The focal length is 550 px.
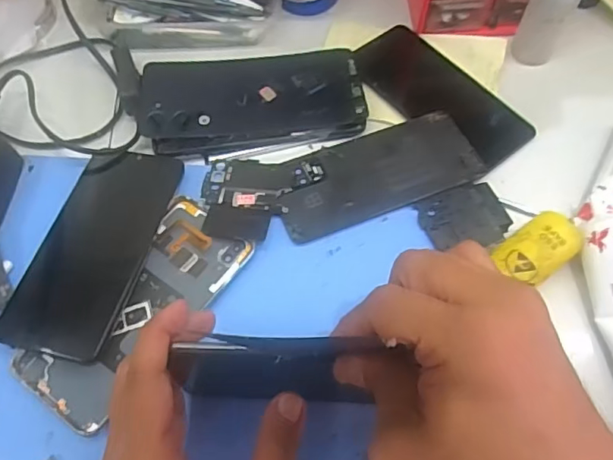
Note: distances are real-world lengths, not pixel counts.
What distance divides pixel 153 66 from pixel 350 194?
0.20 metres

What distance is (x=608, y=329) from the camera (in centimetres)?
35.5

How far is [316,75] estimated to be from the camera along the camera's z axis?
17.41 inches

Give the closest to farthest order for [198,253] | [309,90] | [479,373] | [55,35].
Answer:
1. [479,373]
2. [198,253]
3. [309,90]
4. [55,35]

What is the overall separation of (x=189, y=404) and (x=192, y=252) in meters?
0.10

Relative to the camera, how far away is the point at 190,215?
1.281 feet

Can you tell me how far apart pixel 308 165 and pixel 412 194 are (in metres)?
0.08

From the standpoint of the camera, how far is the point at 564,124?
1.454 feet

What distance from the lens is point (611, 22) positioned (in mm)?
511

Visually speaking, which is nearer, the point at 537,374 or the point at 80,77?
the point at 537,374

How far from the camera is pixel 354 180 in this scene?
0.41 m

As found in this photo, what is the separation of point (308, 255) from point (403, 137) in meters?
0.13

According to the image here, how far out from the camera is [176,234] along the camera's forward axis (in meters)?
0.38

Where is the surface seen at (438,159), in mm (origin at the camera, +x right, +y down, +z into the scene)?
(101, -53, 416)

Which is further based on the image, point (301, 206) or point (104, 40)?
point (104, 40)

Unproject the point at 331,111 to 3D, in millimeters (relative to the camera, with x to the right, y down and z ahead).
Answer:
(20, -93, 432)

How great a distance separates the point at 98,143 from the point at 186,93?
0.08m

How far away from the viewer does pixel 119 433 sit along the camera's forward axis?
254mm

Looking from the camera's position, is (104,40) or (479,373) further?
(104,40)

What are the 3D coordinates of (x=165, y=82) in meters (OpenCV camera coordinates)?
(-0.114, -0.119, 0.439)

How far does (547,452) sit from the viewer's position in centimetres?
19.3

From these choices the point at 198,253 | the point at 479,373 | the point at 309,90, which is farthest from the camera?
the point at 309,90

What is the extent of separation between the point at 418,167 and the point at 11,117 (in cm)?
32.8
